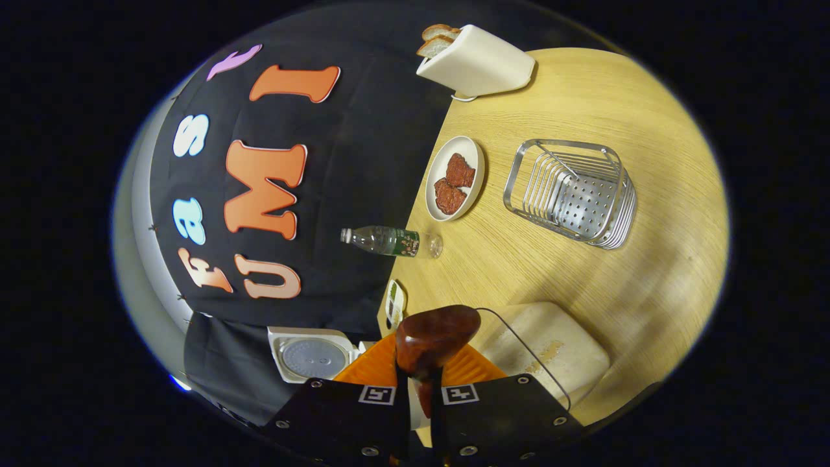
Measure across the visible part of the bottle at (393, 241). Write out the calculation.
True size ≈ 21.1 cm
Edge pixels: (341, 234), (441, 249)
Size in pixels = sqrt((441 - 341)^2 + (249 - 234)^2) = 101 px
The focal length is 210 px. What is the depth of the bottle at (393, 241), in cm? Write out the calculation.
Depth = focal length * true size / size in pixels = 210 * 21.1 / 101 = 43.9 cm
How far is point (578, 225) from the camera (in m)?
0.177
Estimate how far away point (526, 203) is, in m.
0.258
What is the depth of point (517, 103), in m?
0.264
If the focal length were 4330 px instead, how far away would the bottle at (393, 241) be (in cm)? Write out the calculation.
Depth = focal length * true size / size in pixels = 4330 * 21.1 / 101 = 904.6 cm
